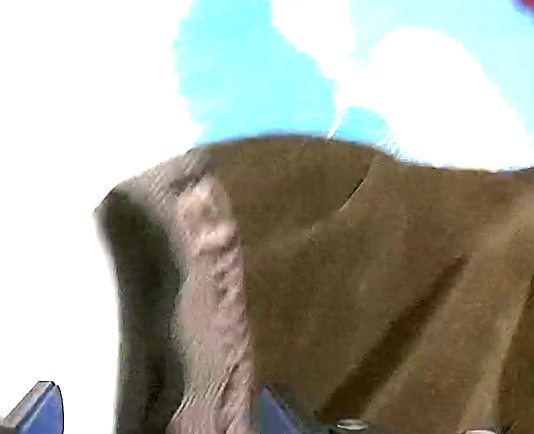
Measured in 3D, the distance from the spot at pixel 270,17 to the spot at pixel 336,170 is 13.0 cm.
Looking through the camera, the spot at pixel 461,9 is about 61.9 cm away.
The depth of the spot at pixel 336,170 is 33.5 cm.
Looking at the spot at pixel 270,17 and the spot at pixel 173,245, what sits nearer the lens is the spot at pixel 173,245.
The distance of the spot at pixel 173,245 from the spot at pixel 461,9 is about 52.0 cm.
